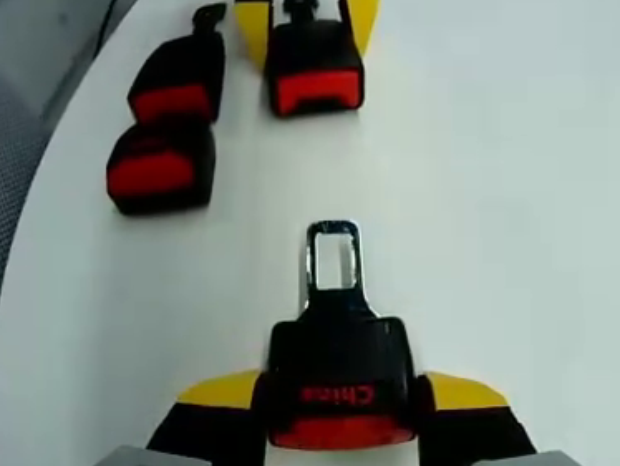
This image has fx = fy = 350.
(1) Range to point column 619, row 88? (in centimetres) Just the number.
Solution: 20.7
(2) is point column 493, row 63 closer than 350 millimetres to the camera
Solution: Yes
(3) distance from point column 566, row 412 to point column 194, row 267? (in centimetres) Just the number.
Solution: 18.8
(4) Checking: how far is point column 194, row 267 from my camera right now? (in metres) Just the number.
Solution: 0.158
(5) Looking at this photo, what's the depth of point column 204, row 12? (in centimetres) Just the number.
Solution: 24.3
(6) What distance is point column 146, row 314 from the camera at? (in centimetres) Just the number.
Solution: 14.9
